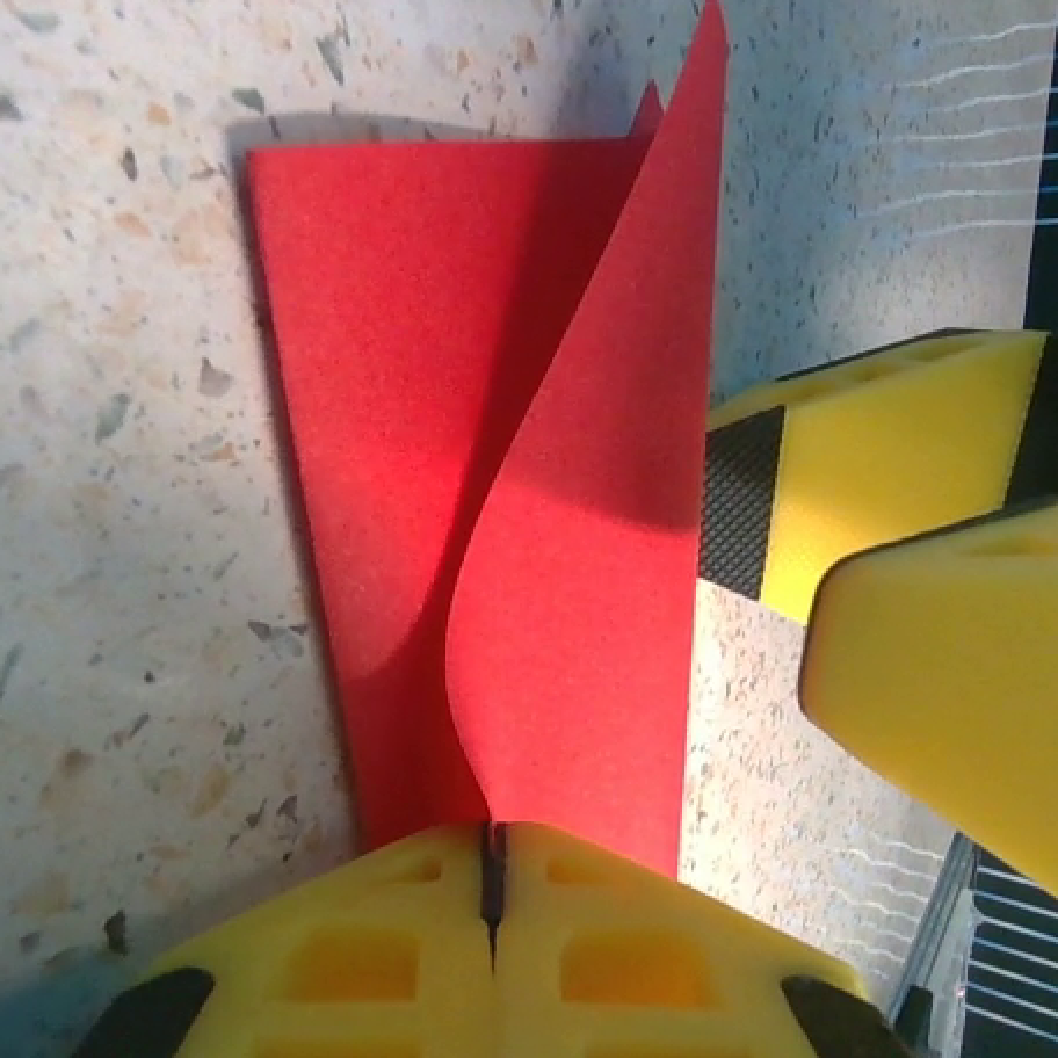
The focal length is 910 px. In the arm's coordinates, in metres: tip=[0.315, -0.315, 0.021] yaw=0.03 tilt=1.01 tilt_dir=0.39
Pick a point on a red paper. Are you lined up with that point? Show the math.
Red paper: pixel (490, 305)
Going straight down, the gripper lands at: (420, 846)
Gap right in the image ≈ 0.006 m
Gap up in the image ≈ 0.057 m
Image right, in the arm's axes = (cos(yaw), sin(yaw)) = (cos(0.03), sin(0.03)) = (1.000, 0.030)
Image up, in the arm's axes = (-sin(yaw), cos(yaw)) = (-0.030, 1.000)
Move = gap right * image right + gap up * image up = 0.006 * (1.000, 0.030) + 0.057 * (-0.030, 1.000) = (0.004, 0.057) m
New position = tip + move = (0.315, -0.315) + (0.004, 0.057) = (0.319, -0.258) m
Distance to move = sqrt(0.004^2 + 0.057^2) = 0.057 m
Lined up (within 0.02 m)? 0.057 >= 0.02, so no
